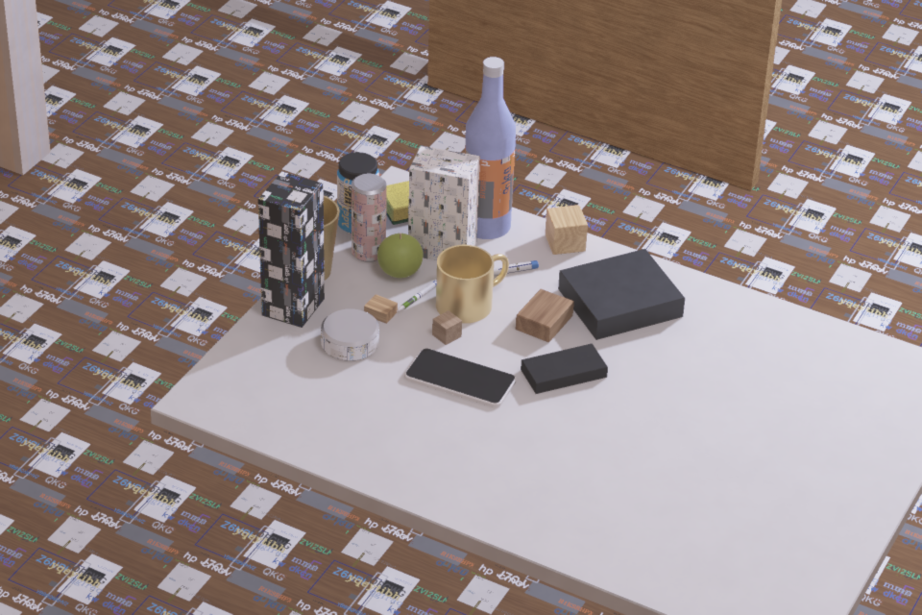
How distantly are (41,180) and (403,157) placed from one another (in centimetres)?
80.4

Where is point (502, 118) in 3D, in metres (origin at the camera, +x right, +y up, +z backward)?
(0.063, 0.283, -3.540)

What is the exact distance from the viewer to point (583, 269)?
3547 mm

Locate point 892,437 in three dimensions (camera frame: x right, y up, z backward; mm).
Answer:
(609, -184, -3330)

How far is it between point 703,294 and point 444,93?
6.673 ft

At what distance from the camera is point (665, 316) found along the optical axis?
3508 mm

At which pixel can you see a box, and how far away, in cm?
[621, 293], 350.5 cm

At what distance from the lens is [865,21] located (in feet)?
19.03

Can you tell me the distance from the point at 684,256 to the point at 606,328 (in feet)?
5.27

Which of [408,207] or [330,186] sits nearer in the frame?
[408,207]

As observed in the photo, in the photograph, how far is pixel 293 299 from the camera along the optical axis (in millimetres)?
3453

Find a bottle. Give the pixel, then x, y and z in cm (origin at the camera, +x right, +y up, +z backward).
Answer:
(493,153), at (4.9, 23.2, -355.8)

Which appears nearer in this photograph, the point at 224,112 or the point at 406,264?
the point at 406,264

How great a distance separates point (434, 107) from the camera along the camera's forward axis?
5.46 metres

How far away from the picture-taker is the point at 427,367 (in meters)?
3.41

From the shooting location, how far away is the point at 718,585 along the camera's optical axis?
3095 mm

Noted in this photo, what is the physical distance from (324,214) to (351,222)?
0.155 ft

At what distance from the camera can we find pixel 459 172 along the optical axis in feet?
11.53
